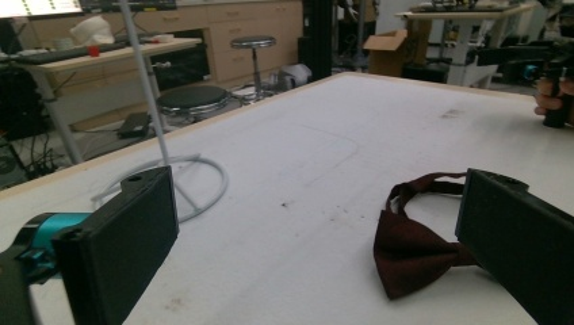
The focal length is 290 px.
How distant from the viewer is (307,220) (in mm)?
264

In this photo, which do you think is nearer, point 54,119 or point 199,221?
point 199,221

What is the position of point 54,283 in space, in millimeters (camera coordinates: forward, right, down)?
(211, -168, 89)

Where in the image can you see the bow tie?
[413, 244]

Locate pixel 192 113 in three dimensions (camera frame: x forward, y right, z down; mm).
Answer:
(1238, -392, -206)

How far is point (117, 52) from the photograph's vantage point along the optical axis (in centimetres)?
142.5

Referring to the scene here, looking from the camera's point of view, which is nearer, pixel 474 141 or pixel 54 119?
pixel 474 141

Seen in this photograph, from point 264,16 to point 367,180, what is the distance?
3.58 metres

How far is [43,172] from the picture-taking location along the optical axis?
1.68 meters

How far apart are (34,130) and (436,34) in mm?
5608

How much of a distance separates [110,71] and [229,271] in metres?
2.49

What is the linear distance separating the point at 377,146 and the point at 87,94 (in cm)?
186.4

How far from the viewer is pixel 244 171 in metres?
0.35

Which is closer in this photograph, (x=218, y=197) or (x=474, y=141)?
(x=218, y=197)

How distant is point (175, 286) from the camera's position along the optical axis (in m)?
0.20

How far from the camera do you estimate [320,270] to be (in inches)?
8.39

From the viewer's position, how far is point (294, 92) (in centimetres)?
66.4

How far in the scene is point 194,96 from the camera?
136.6 cm
